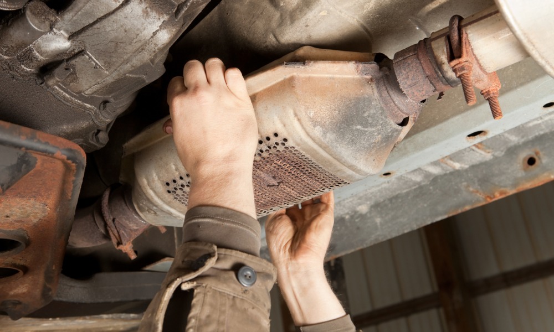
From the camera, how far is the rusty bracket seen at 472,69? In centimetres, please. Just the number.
102.2
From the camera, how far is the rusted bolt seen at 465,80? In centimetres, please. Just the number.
101.5
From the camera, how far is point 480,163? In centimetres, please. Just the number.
150.7
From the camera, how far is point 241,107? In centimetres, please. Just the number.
110.6
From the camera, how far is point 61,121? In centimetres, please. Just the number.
117.9
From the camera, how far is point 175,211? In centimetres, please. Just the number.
129.1
